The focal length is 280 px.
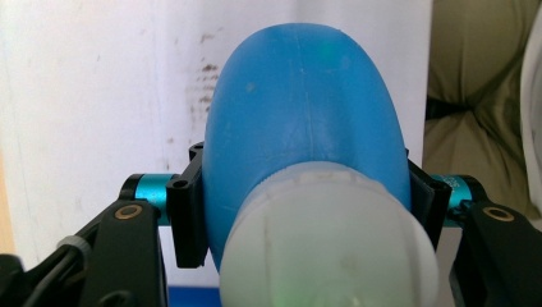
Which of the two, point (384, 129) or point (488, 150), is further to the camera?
point (488, 150)

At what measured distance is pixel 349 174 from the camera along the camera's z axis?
0.064m

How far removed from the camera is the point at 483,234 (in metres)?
0.064

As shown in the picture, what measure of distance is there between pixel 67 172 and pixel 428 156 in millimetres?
516

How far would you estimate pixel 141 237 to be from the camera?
0.063 metres

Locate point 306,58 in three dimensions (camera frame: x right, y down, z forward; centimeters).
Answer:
(1.1, -2.9, 8.5)

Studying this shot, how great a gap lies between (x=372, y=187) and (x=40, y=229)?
43.8cm

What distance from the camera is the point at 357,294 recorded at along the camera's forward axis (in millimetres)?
51

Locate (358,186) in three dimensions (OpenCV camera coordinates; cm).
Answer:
(1.9, 0.7, 6.1)

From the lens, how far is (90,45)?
0.315 metres

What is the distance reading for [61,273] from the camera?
62 millimetres

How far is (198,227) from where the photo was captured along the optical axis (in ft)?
0.279

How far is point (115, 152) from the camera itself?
330 mm

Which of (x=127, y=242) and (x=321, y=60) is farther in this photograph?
(x=321, y=60)

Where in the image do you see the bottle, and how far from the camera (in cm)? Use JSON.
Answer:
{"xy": [307, 115], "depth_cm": 7.7}

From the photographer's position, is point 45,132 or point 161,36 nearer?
point 161,36

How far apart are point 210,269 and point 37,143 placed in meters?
0.260

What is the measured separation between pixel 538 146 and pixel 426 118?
0.170 m
